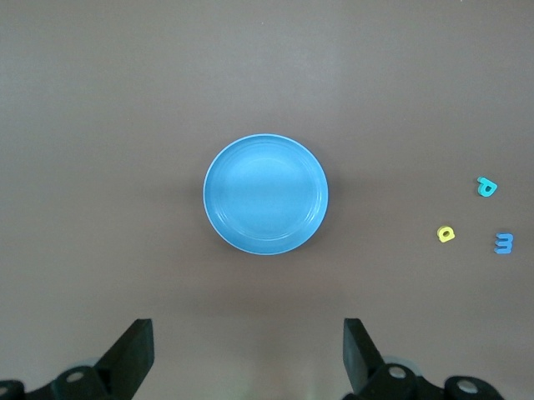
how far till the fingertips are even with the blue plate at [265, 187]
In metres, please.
0.367 m

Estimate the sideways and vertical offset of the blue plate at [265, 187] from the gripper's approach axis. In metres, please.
0.003 m right, then 0.056 m up

